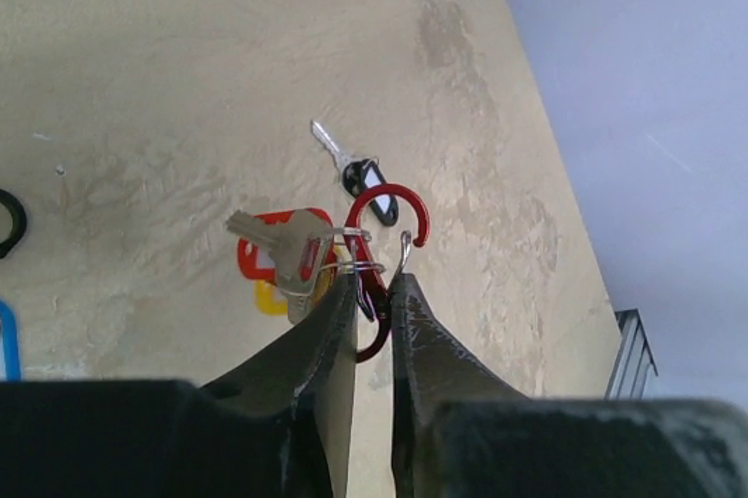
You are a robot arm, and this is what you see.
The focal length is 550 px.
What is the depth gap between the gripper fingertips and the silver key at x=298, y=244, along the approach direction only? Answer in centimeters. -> approximately 1.9 centimeters
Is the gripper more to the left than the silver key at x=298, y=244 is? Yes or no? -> no
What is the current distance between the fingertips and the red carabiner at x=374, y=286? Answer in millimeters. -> approximately 5 millimeters
